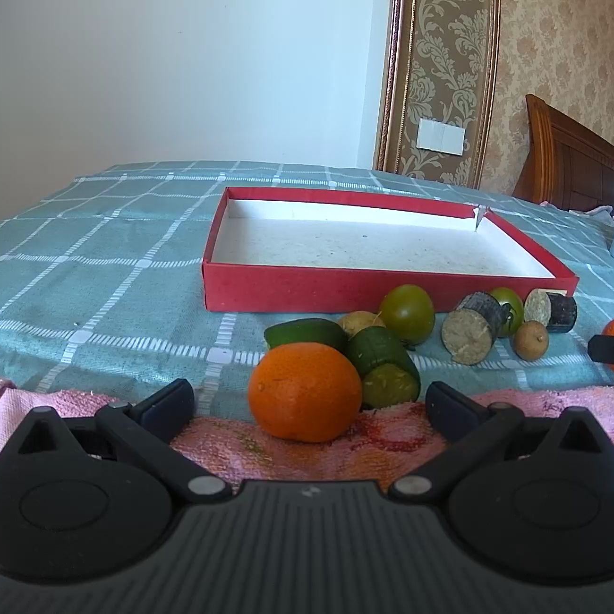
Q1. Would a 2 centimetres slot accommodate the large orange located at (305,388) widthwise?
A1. no

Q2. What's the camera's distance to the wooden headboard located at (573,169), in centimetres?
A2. It's about 105.7 centimetres away.

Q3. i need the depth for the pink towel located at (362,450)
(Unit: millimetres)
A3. It's roughly 124 millimetres from the lens.

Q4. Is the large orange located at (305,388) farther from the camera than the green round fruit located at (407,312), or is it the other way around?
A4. The green round fruit is further.

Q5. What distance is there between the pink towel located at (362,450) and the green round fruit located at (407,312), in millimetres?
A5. 95 millimetres or so.

